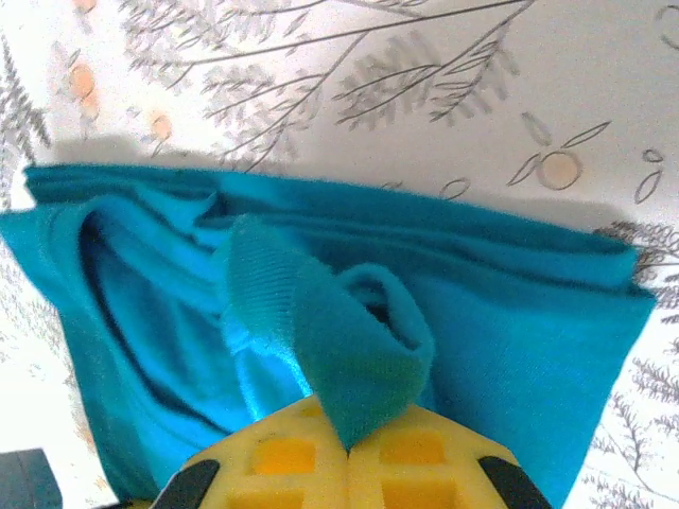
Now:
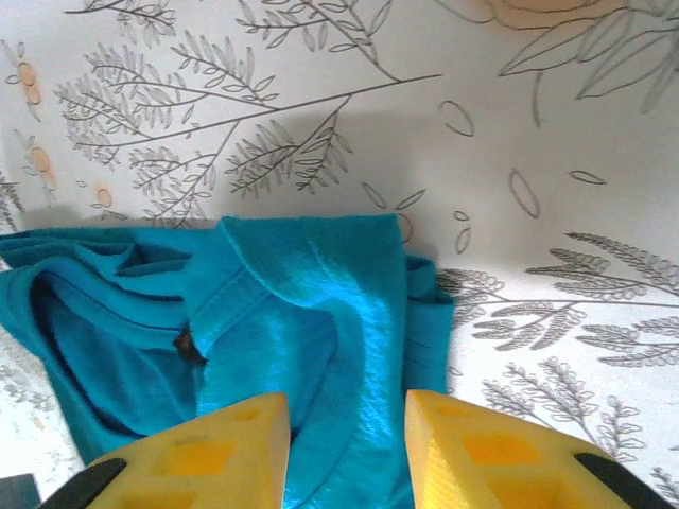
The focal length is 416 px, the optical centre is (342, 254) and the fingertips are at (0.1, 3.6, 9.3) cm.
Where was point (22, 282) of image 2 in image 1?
[69, 222]
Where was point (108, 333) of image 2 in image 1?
[169, 292]
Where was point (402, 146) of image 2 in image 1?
[590, 67]
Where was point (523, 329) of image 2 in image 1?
out of view
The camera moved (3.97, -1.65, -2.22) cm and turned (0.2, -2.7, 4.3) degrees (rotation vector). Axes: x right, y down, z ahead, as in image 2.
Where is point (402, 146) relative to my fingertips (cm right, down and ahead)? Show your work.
In image 1: (590, 67)
Lens distortion: small
With the camera's turn undone = (590, 67) rotated by (-0.2, 2.7, -4.3) degrees = (602, 44)
Shift in x = 602 - 402 = 200 px
Pixels from centre = 602 - 342 = 260 px
Depth = (focal length * move right - pixels from centre * move ahead) / shift = (416 * 3.97 - 260 * (-2.22)) / 200 = (1651.52 - (-577.2)) / 200 = 2228.72 / 200 = 11.1 cm
Right of the camera = (x - centre x) * depth / focal length = (402 - 342) * 11.1 / 416 = 1.6 cm
Down from the camera = (y - centre y) * depth / focal length = (146 - 254) * 11.1 / 416 = -2.9 cm
Offset = (right, down, depth) - fingertips = (1.6, -2.9, 11.1) - (0.1, 3.6, 9.3) = (1.5, -6.5, 1.8) cm
Would closing now pinch that exact spot? no
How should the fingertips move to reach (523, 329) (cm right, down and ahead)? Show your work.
In image 1: out of view, so can't triangulate
Estimated depth ~ 11.3 cm
Right of the camera = (x - centre x) * depth / focal length = (523 - 342) * 11.3 / 416 = 4.9 cm
Down from the camera = (y - centre y) * depth / focal length = (329 - 254) * 11.3 / 416 = 2.0 cm
Offset = (right, down, depth) - fingertips = (4.9, 2.0, 11.3) - (0.1, 3.6, 9.3) = (4.8, -1.6, 2.0) cm
Would closing now pinch that exact spot? no
